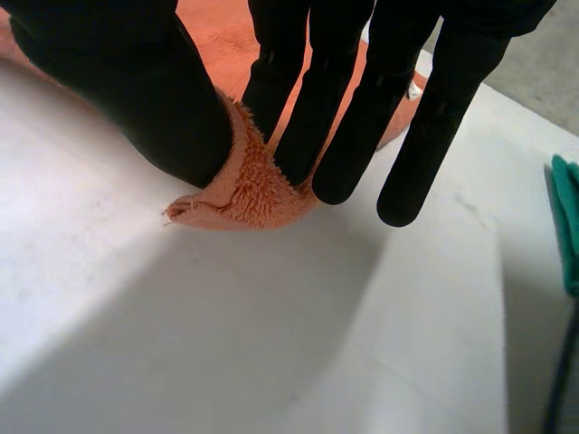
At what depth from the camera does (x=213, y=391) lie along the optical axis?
11.8cm

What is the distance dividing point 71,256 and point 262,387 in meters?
0.082

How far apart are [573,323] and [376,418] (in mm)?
149

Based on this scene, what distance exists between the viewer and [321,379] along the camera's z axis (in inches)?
5.22

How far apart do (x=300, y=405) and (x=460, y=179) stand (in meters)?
0.216

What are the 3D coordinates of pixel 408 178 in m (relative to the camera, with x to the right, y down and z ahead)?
(0.041, -0.012, 0.120)

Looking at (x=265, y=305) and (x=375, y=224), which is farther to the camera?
(x=375, y=224)

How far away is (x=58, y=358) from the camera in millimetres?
109

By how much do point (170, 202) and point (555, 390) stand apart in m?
0.200

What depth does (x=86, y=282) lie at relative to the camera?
0.124 m

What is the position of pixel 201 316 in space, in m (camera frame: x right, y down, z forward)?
(-0.031, 0.037, 0.130)

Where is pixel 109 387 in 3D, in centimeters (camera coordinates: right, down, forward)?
(-5.5, 5.4, 10.9)

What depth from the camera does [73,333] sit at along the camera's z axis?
0.114m

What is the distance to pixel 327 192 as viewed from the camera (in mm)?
132

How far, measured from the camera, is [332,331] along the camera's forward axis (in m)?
0.145

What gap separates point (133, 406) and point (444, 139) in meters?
0.131

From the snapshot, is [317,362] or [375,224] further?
[375,224]

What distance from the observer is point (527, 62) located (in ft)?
1.653

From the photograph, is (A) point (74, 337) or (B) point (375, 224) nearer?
(A) point (74, 337)

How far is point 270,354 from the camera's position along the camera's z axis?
13.1 centimetres
